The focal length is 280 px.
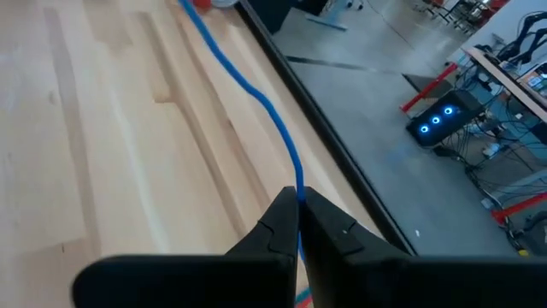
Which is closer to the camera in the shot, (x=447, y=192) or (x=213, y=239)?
(x=213, y=239)

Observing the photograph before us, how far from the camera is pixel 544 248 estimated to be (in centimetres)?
229.3

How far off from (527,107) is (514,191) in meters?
0.973

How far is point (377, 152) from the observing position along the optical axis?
6.811 feet

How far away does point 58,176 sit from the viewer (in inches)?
8.95

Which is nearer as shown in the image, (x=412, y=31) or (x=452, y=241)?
(x=452, y=241)

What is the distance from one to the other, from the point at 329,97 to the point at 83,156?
82.94 inches

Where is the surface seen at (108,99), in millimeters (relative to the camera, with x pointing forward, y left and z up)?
(294, 176, 56)

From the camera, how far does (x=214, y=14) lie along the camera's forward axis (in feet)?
1.671

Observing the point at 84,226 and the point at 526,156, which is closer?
the point at 84,226

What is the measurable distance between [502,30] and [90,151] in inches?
224.85

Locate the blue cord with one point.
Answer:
(300, 190)

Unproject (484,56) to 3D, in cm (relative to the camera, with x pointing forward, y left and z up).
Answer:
(224.7, -174.2, 78.9)

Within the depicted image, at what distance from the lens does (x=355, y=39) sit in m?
3.327

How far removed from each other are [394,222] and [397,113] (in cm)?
256.8

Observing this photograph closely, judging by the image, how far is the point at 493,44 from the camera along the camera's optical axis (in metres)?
4.311

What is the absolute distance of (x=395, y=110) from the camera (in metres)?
2.691

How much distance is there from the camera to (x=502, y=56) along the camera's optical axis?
94.81 inches
